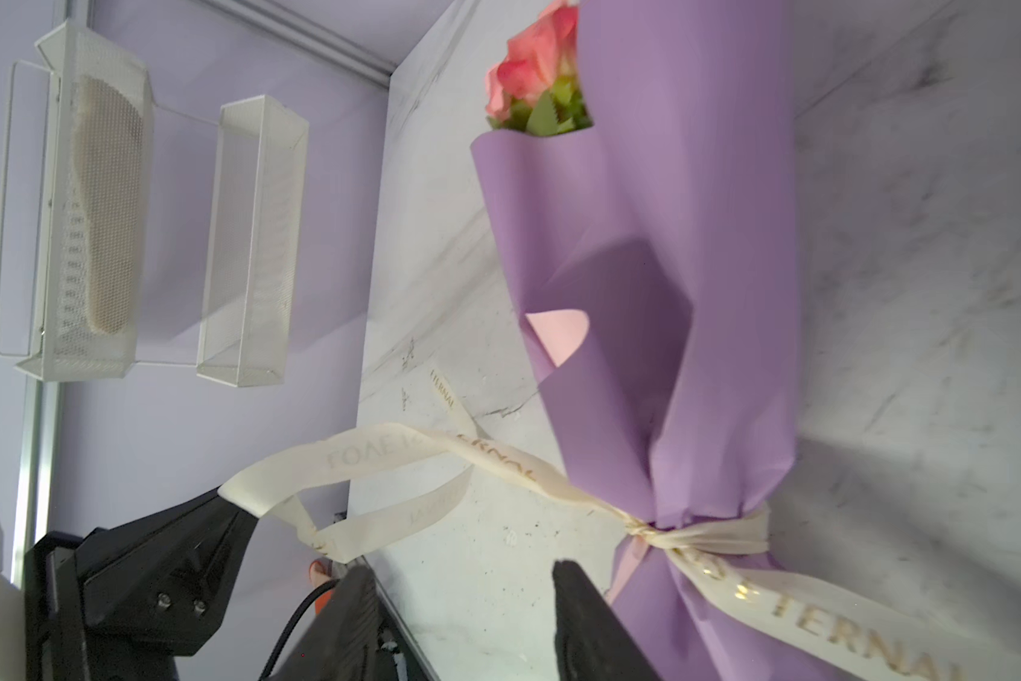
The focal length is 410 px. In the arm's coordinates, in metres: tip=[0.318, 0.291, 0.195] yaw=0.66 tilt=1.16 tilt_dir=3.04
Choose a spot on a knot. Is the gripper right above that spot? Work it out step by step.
Knot: pixel (642, 530)
Spot straight below the gripper: (731, 525)
Gap right in the image ≈ -0.027 m
Gap up in the image ≈ -0.003 m
Image right, in the arm's axes = (cos(yaw), sin(yaw)) = (cos(0.66), sin(0.66)) = (0.790, 0.613)
Image up, in the arm's axes = (-sin(yaw), cos(yaw)) = (-0.613, 0.790)
Move = gap right × image right + gap up × image up = -0.027 × (0.790, 0.613) + (-0.003) × (-0.613, 0.790) = (-0.019, -0.019) m
New position = tip + move = (0.318, 0.291) + (-0.019, -0.019) = (0.299, 0.272) m
Length of the move = √((-0.019)² + (-0.019)²) = 0.027 m
Lined up (within 0.02 m)? 0.027 ≥ 0.02, so no
